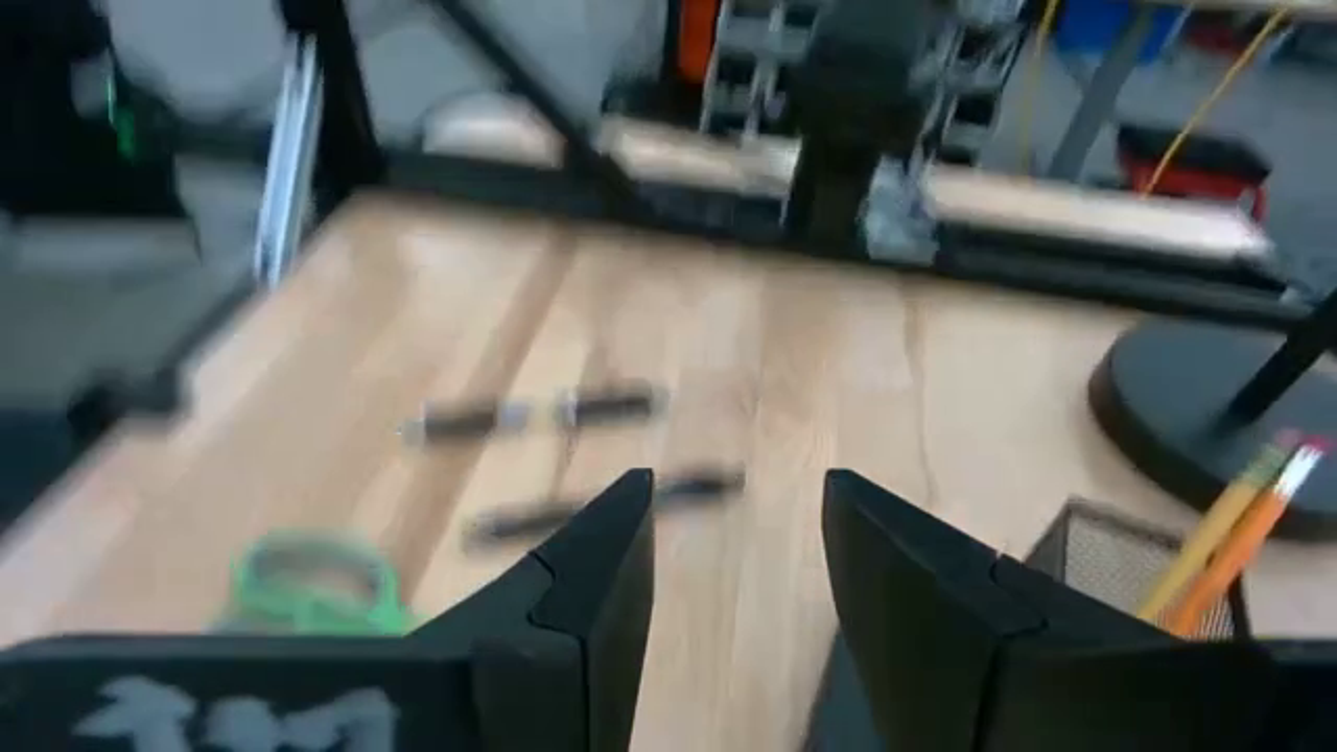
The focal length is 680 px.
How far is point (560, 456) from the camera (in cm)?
35.6
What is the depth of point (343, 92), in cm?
46.7
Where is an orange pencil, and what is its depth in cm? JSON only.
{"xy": [1250, 531], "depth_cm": 20.8}
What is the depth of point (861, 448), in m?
0.37
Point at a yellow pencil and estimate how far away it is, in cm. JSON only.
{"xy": [1260, 473], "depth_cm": 21.0}
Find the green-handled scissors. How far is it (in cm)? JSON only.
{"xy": [285, 598], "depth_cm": 28.4}
